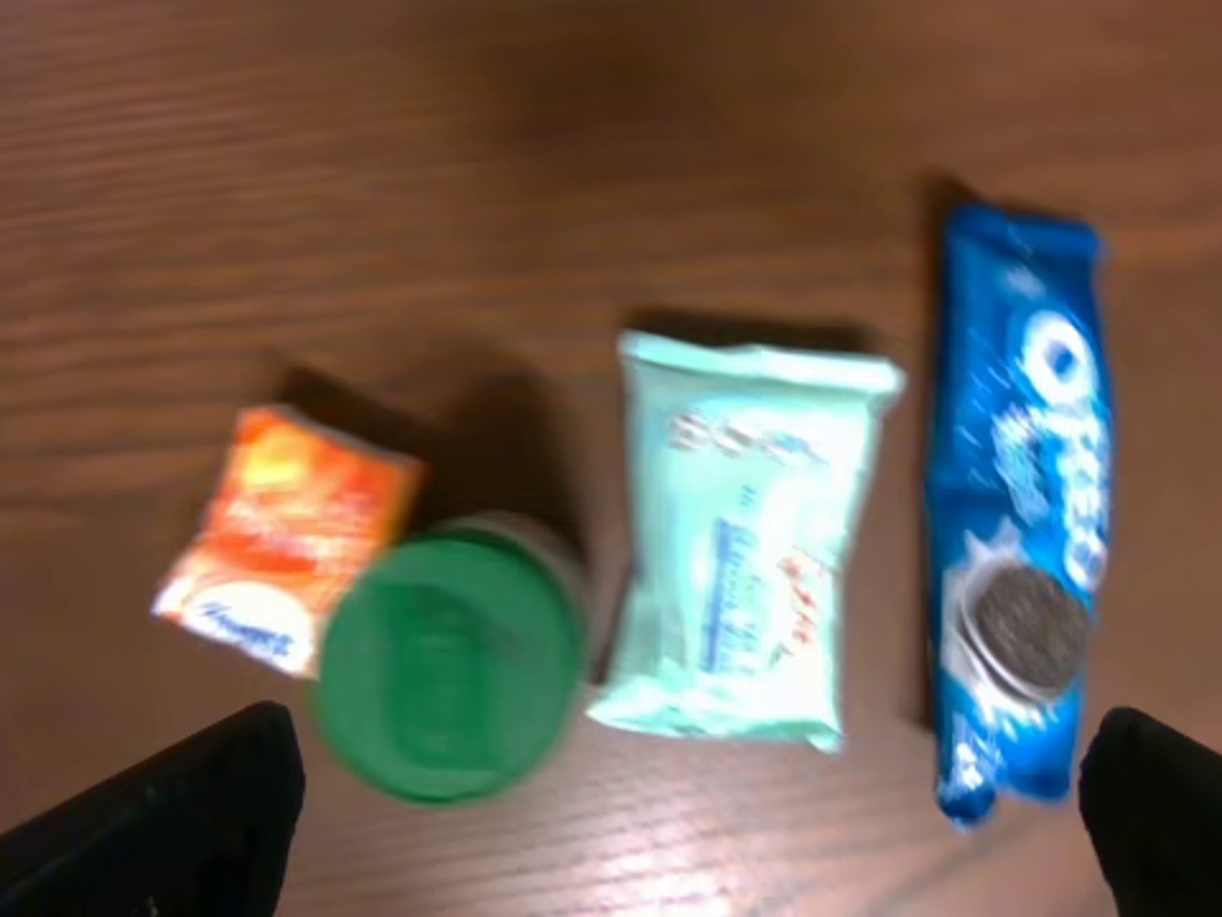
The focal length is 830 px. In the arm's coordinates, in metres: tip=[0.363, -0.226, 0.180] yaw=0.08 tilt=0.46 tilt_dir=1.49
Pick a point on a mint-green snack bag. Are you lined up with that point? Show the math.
Mint-green snack bag: at (749, 416)
Going straight down, the gripper lands at: (637, 564)
Gap right in the picture ≈ 0.034 m
Gap up in the picture ≈ 0.047 m
Picture right, in the arm's axes = (cos(yaw), sin(yaw)) = (cos(0.08), sin(0.08)) = (0.997, 0.080)
Picture up, in the arm's axes = (-sin(yaw), cos(yaw)) = (-0.080, 0.997)
Move = gap right × picture right + gap up × picture up = 0.034 × (0.997, 0.080) + 0.047 × (-0.080, 0.997) = (0.030, 0.050) m
Goal = tip + move = (0.363, -0.226) + (0.030, 0.050) = (0.393, -0.176) m
Distance to move = √(0.030² + 0.050²) = 0.058 m
Lined up (within 0.02 m)? 0.058 ≥ 0.02, so no
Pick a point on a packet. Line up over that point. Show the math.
Packet: at (314, 492)
Going straight down, the gripper lands at: (637, 564)
Gap right in the picture ≈ -0.099 m
Gap up in the picture ≈ 0.022 m
Picture right, in the arm's axes = (cos(yaw), sin(yaw)) = (cos(0.08), sin(0.08)) = (0.997, 0.080)
Picture up, in the arm's axes = (-sin(yaw), cos(yaw)) = (-0.080, 0.997)
Move = gap right × picture right + gap up × picture up = -0.099 × (0.997, 0.080) + 0.022 × (-0.080, 0.997) = (-0.100, 0.014) m
Goal = tip + move = (0.363, -0.226) + (-0.100, 0.014) = (0.263, -0.212) m
Distance to move = √((-0.100)² + 0.014²) = 0.101 m
Lined up before moving (within 0.02 m)? 0.101 ≥ 0.02, so no
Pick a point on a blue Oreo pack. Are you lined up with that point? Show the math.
Blue Oreo pack: at (1017, 487)
Going straight down, the gripper lands at: (637, 564)
Gap right in the picture ≈ 0.121 m
Gap up in the picture ≈ 0.025 m
Picture right, in the arm's axes = (cos(yaw), sin(yaw)) = (cos(0.08), sin(0.08)) = (0.997, 0.080)
Picture up, in the arm's axes = (-sin(yaw), cos(yaw)) = (-0.080, 0.997)
Move = gap right × picture right + gap up × picture up = 0.121 × (0.997, 0.080) + 0.025 × (-0.080, 0.997) = (0.119, 0.035) m
Goal = tip + move = (0.363, -0.226) + (0.119, 0.035) = (0.482, -0.191) m
Distance to move = √(0.119² + 0.035²) = 0.124 m
Lined up (within 0.02 m)? 0.124 ≥ 0.02, so no
